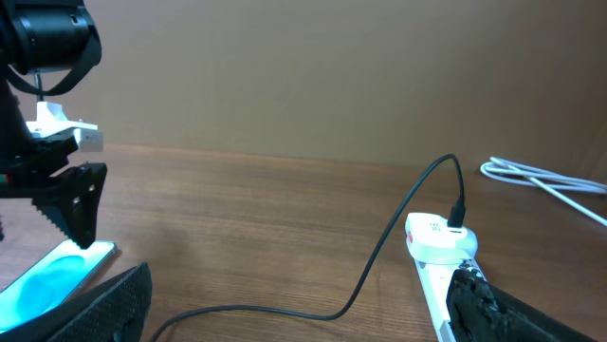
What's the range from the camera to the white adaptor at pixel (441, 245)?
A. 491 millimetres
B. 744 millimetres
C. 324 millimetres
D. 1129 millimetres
C
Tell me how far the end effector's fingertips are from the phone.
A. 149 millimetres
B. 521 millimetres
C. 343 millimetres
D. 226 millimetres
C
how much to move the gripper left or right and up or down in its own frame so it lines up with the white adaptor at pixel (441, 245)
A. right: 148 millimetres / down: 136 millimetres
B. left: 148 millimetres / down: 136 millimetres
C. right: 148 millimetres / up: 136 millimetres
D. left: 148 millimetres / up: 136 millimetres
A
